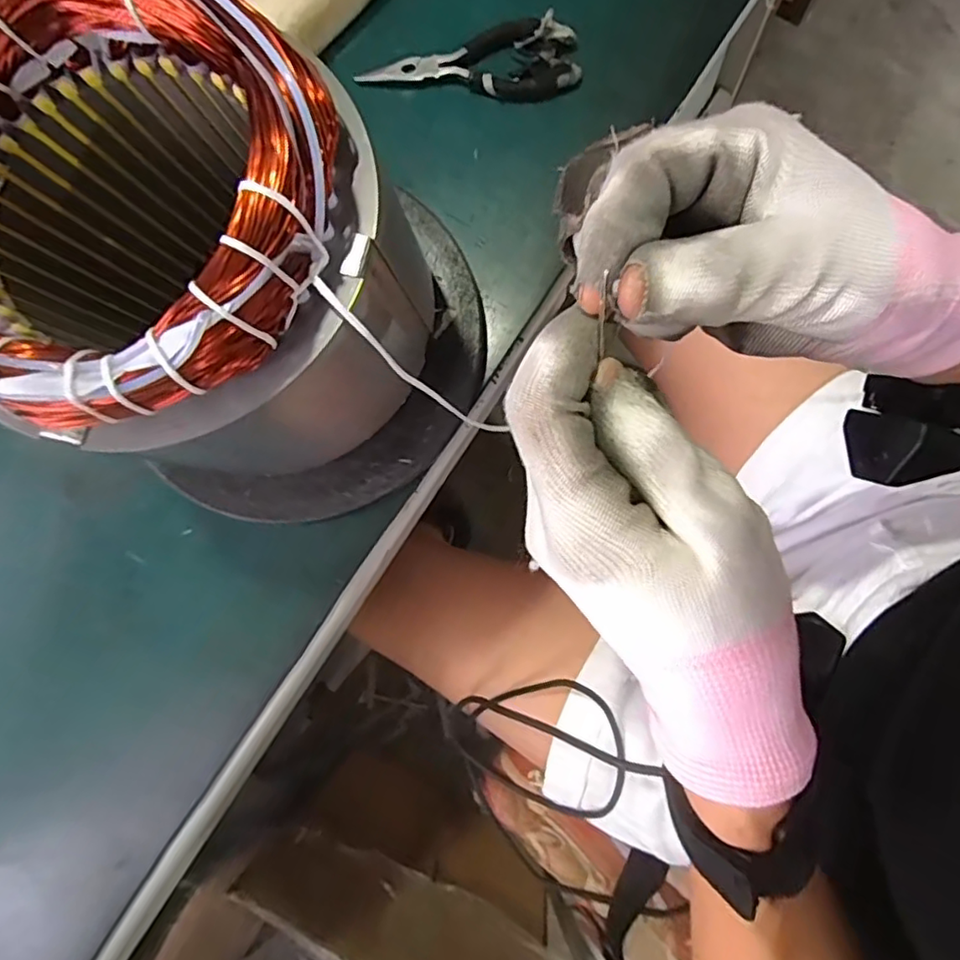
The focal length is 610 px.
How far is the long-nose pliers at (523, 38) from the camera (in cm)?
35.8
